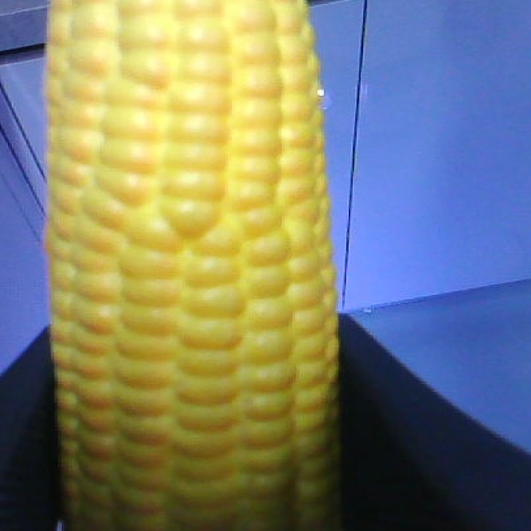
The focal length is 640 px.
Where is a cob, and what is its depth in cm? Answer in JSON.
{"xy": [189, 245], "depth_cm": 8.6}
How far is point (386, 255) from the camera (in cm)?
107.5
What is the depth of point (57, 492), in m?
0.080
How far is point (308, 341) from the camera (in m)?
0.094
